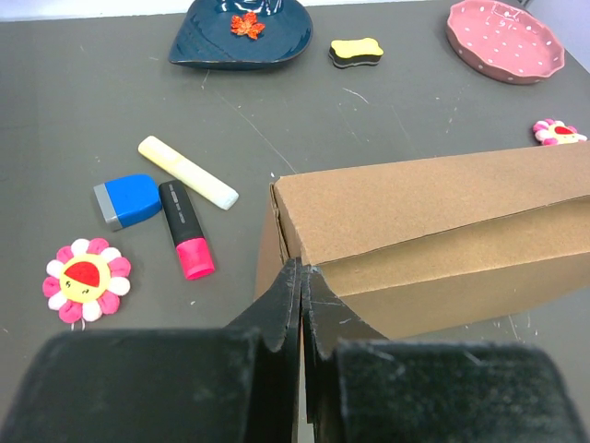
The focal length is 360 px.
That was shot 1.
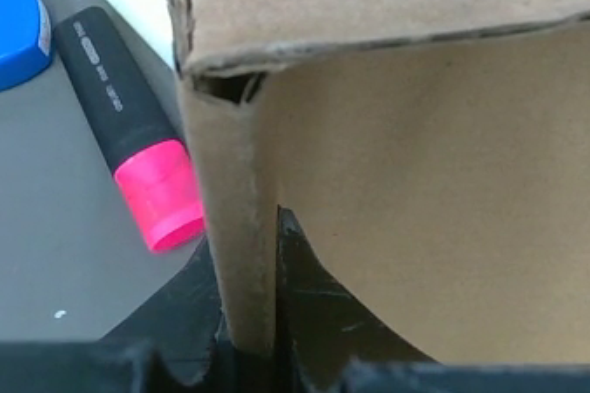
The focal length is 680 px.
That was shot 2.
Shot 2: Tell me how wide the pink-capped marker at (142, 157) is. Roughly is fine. The pink-capped marker at (142, 157): about 26 millimeters.
